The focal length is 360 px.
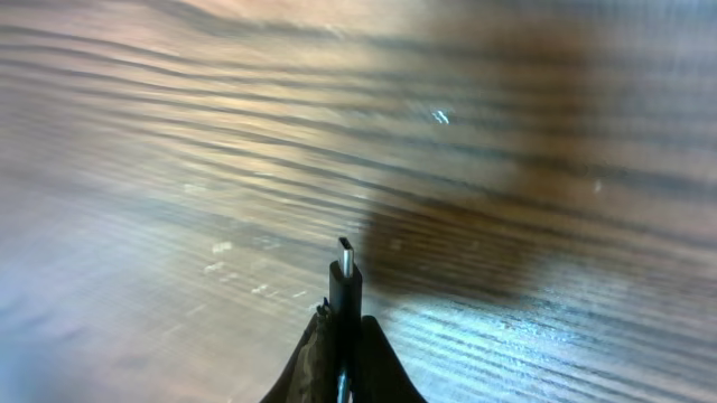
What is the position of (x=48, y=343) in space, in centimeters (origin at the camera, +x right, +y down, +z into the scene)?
(-18.5, 8.7, 21.7)

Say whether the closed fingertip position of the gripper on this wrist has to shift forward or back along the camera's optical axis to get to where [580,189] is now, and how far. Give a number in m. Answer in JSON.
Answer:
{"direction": "back", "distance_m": 0.018}

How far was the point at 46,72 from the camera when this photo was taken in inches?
5.30

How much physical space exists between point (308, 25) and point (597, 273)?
89mm

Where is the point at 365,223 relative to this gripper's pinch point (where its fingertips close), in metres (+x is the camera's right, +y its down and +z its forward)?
(0.003, -0.028, 0.006)

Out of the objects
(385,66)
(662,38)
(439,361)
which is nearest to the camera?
(662,38)

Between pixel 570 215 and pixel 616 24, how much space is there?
0.038 meters

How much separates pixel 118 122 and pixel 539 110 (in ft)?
0.439

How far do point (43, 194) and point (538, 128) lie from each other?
20.1 cm

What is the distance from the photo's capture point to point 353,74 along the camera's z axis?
88mm

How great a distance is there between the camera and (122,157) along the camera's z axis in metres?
0.133

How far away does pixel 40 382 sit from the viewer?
0.797 ft

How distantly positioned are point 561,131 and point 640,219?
24mm

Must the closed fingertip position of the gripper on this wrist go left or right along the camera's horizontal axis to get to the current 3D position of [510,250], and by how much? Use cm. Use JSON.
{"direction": "right", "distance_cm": 3.7}

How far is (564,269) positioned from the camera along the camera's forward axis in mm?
83

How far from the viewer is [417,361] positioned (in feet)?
0.358

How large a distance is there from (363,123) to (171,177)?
0.075 metres

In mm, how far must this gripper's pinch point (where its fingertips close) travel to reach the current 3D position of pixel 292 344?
44

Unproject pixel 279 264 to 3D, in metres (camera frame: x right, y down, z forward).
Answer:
(-0.025, 0.021, 0.119)

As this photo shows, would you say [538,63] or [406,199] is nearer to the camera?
[538,63]

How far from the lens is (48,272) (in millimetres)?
187

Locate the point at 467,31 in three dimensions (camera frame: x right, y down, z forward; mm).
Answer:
(23, -35, 75)

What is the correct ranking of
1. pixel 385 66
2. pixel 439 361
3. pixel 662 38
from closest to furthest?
pixel 662 38 < pixel 385 66 < pixel 439 361

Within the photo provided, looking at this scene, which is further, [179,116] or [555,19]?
[179,116]

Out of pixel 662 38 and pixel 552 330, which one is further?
pixel 552 330

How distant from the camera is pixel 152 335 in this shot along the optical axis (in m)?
0.166

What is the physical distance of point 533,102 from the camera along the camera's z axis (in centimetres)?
7.5
